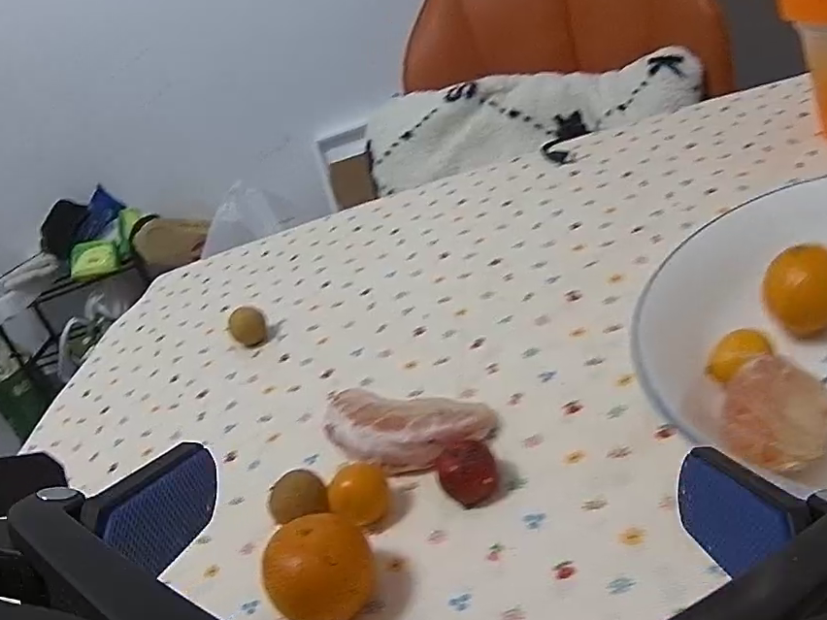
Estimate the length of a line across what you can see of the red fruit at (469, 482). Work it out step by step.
Physical span ≈ 2.5 cm
Edge pixels: (459, 442), (476, 505)
Span in pixels = √((476 - 459)² + (505 - 442)²) = 65 px
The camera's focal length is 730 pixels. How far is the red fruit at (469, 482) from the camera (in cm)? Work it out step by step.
Depth = focal length × physical span / span in pixels = 730 × 2.5 / 65 = 28.1 cm
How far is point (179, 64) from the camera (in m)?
1.77
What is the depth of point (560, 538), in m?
0.24
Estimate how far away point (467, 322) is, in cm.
39.7
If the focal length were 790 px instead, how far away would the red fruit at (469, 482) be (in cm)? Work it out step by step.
Depth = focal length × physical span / span in pixels = 790 × 2.5 / 65 = 30.4 cm
